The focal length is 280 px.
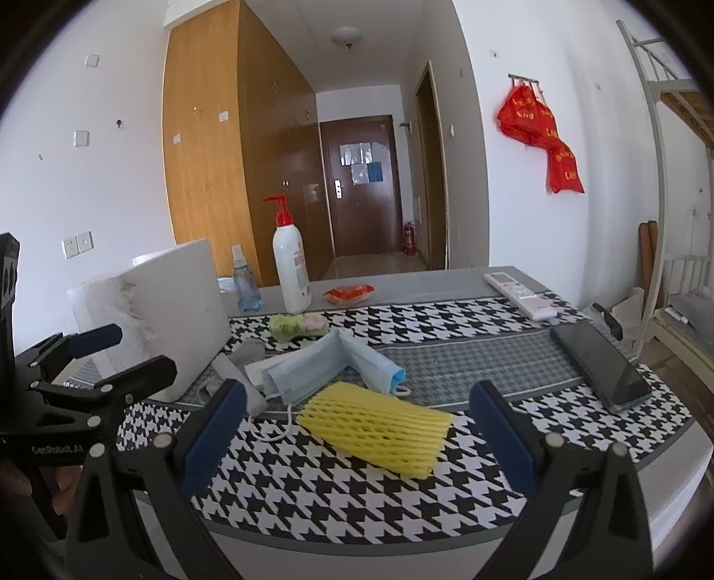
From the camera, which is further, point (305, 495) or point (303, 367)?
point (303, 367)

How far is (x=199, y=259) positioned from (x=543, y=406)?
43.3 centimetres

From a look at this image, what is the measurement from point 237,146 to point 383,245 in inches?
113.02

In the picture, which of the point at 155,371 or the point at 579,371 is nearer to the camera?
the point at 155,371

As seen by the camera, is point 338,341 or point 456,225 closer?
point 338,341

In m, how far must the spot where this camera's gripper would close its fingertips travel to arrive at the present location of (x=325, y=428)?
0.090

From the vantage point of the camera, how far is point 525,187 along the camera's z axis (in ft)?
3.674

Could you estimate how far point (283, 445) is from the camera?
204 millimetres

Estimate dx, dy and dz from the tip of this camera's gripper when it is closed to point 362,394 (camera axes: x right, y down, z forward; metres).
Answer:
(0.003, 0.041, 0.094)

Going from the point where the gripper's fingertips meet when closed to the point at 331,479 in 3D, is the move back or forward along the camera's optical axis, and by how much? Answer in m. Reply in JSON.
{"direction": "forward", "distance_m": 0.042}

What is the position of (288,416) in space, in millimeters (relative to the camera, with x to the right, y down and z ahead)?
(-66, 107, 238)

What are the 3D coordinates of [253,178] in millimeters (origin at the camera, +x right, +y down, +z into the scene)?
(-610, -734, 1401)

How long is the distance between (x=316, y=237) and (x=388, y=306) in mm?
2655

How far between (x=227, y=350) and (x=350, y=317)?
19.3 cm

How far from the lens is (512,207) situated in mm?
1172

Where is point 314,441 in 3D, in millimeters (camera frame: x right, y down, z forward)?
(-36, 116, 207)

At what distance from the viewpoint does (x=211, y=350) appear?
0.337 meters

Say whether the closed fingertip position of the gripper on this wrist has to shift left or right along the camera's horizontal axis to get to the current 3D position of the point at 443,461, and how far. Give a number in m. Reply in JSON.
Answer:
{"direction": "right", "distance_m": 0.063}

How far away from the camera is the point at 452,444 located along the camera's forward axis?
187mm

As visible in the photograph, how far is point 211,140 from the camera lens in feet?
3.939

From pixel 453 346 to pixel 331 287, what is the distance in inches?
12.21

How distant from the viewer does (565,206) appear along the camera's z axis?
1122mm

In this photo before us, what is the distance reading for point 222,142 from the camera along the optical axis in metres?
1.211

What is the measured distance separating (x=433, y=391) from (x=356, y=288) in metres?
0.247

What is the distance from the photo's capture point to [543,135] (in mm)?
901

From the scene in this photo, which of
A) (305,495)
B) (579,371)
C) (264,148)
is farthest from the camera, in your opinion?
(264,148)

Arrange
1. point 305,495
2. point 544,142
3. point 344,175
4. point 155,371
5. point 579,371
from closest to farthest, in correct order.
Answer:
1. point 155,371
2. point 305,495
3. point 579,371
4. point 544,142
5. point 344,175
